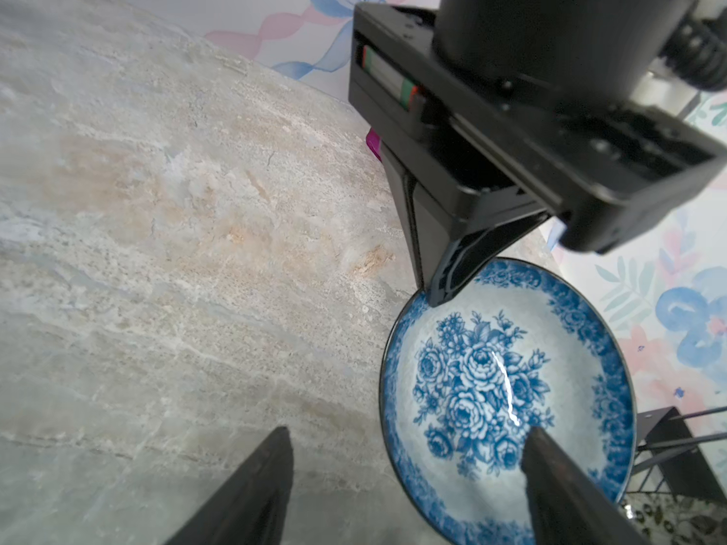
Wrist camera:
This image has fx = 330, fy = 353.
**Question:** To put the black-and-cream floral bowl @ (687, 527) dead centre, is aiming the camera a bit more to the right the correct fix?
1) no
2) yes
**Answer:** 2)

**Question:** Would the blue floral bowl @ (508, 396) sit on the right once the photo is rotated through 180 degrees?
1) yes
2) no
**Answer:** 2)

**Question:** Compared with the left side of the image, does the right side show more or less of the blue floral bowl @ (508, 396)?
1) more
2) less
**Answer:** 1)

